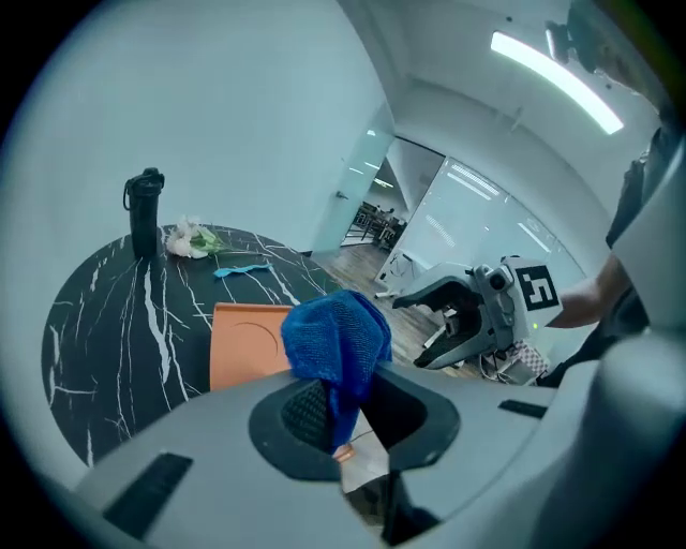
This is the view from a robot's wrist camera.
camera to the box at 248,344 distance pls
approx. 19.7 centimetres
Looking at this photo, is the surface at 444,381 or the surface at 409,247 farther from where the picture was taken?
the surface at 409,247
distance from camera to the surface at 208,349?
approx. 21.2 centimetres
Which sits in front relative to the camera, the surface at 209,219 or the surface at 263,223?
the surface at 209,219
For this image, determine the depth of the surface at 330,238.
approx. 247.2 centimetres
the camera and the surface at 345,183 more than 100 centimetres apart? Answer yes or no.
yes
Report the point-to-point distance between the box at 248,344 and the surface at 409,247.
approx. 267.2 centimetres
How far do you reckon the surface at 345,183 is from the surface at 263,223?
approx. 123.1 centimetres
